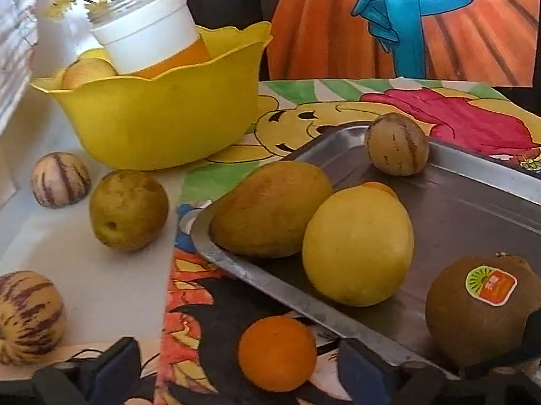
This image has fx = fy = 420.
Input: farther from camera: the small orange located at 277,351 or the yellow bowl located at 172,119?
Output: The yellow bowl is deeper.
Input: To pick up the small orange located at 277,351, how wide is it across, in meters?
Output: Something like 0.032 meters.
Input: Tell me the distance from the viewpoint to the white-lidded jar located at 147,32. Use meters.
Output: I'd say 0.293 meters.
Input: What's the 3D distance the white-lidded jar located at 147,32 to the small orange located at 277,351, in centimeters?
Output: 25.8 centimeters
